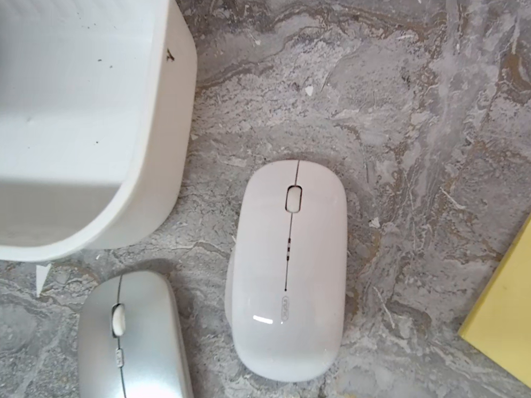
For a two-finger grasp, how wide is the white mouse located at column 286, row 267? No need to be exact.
60 mm.
